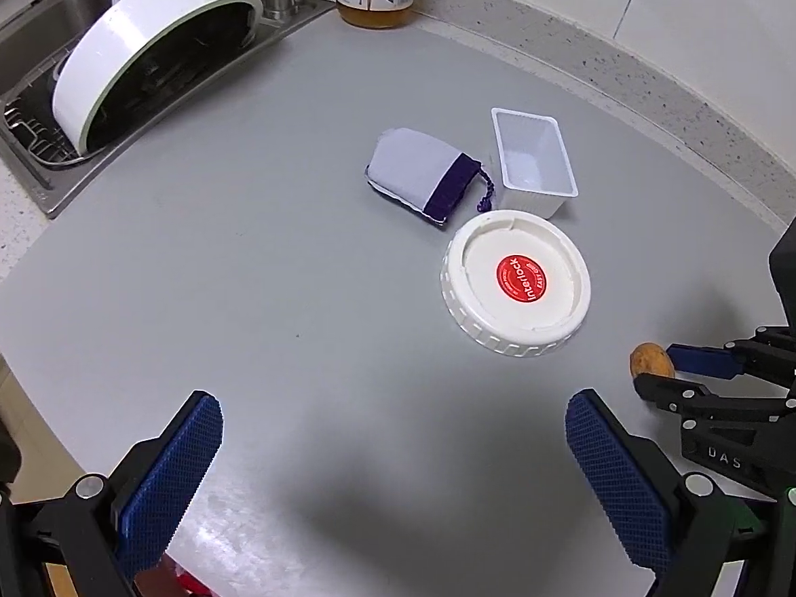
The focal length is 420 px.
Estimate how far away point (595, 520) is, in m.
0.187
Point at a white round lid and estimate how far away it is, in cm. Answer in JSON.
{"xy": [516, 279], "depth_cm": 24.6}
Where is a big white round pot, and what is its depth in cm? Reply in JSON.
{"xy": [150, 7], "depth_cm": 21.8}
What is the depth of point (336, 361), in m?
0.221
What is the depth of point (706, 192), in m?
0.336
